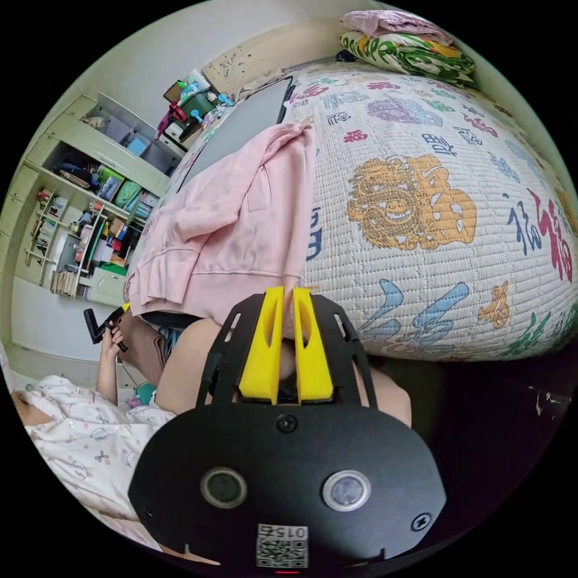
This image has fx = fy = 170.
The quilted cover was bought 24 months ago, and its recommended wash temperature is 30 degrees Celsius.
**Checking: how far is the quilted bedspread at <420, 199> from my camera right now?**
255 mm

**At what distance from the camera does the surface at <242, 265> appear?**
388 mm

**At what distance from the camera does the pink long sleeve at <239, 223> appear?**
416 mm

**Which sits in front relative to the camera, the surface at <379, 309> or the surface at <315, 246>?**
the surface at <379, 309>

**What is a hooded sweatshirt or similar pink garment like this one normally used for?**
Wearing to keep warm

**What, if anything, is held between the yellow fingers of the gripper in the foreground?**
The gripper isn't holding anything between its yellow fingers.

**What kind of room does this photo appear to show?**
It appears to show a bedroom.

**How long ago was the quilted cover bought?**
The quilted cover was bought 24 months ago.

